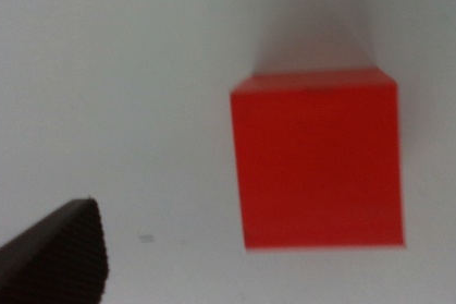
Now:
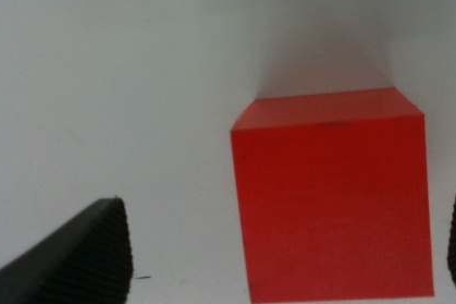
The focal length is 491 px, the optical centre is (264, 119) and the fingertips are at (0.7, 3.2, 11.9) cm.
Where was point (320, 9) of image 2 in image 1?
out of view
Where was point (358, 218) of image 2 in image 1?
[340, 176]
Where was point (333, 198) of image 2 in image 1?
[318, 158]
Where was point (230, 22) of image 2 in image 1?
[230, 2]
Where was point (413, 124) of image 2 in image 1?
[387, 92]
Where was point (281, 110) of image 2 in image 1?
[275, 81]
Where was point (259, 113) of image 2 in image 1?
[254, 84]
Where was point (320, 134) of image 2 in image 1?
[307, 100]
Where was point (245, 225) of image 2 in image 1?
[242, 182]
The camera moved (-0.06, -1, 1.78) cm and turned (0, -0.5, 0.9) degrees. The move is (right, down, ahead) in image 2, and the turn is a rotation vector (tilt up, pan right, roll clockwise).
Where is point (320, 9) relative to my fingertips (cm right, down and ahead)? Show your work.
Match in image 1: out of view, so can't triangulate
Depth ≈ 16.6 cm
Right of the camera = (x − centre x) × depth ÷ focal length = (320 − 264) × 16.6 ÷ 491 = 1.9 cm
Down from the camera = (y − centre y) × depth ÷ focal length = (9 − 119) × 16.6 ÷ 491 = -3.7 cm
From the fingertips = (right, down, depth) − fingertips = (1.9, -3.7, 16.6) − (0.7, 3.2, 11.9) = (1.2, -6.9, 4.7) cm
Between the fingers? no
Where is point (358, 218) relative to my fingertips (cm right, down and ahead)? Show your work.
Match in image 1: (340, 176)
Lens distortion: small
With the camera's turn undone = (340, 176) rotated by (0, 0.5, -0.9) degrees = (345, 175)
Parallax in y = 175 − 218 = -43 px
Pixels from centre = 175 − 119 = 56 px
Depth = (focal length × move down − pixels from centre × move ahead) ÷ parallax = (491 × (-1) − 56 × 1.78) ÷ (-43) = (-491 − 99.68) ÷ (-43) = -590.68 ÷ (-43) = 13.7 cm
Right of the camera = (x − centre x) × depth ÷ focal length = (358 − 264) × 13.7 ÷ 491 = 2.6 cm
Down from the camera = (y − centre y) × depth ÷ focal length = (218 − 119) × 13.7 ÷ 491 = 2.8 cm
From the fingertips = (right, down, depth) − fingertips = (2.6, 2.8, 13.7) − (0.7, 3.2, 11.9) = (1.9, -0.4, 1.8) cm
Between the fingers? no
